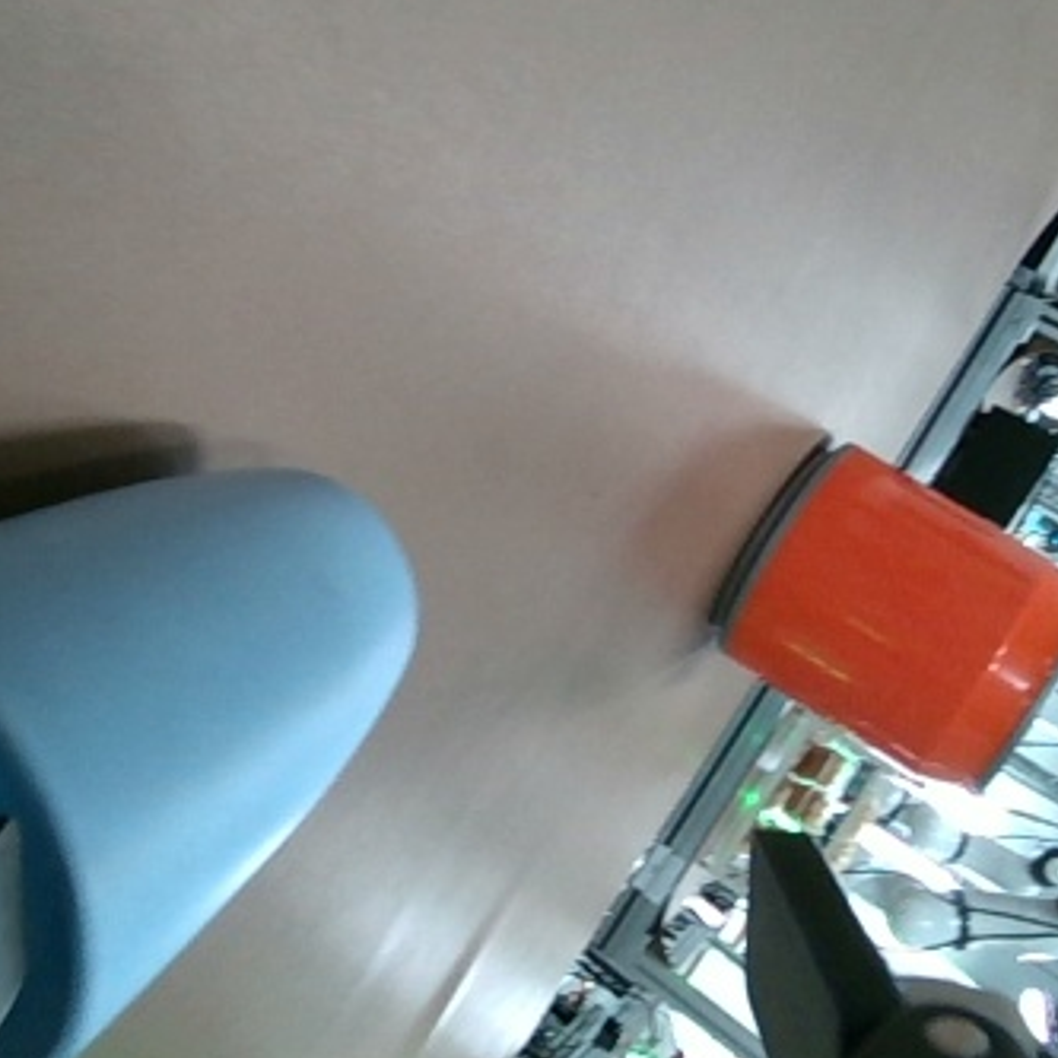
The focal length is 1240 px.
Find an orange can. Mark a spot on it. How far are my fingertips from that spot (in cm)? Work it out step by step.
Where the fingertips would meet: at (387, 895), depth ~ 16.4 cm
Orange can: at (881, 605), depth ~ 81.3 cm
Ahead = object depth - fingertip depth = 81.3 - 16.4 = 64.9 cm
Right of the fingertips ~ 28.6 cm
Down from the fingertips ~ 5.4 cm
Distance = sqrt(ahead**2 + right**2 + down**2) = sqrt(64.9**2 + 28.6**2 + 5.4**2) = 71.1 cm
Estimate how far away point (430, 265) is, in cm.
29.6
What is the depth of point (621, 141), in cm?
34.9
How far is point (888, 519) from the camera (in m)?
0.83
